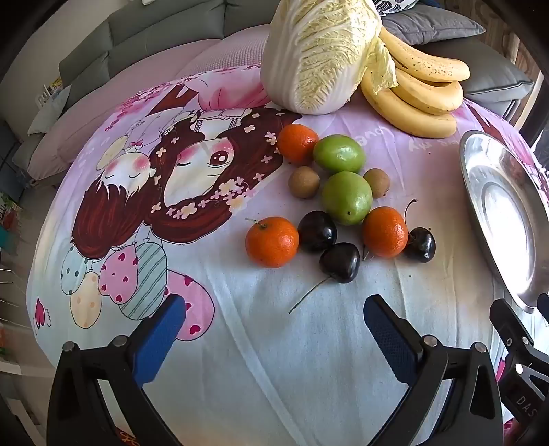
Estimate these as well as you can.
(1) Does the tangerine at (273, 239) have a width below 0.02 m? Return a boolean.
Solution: False
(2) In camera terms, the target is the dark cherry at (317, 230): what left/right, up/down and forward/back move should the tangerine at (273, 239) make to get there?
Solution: 0.030 m right, 0.006 m up, 0.010 m forward.
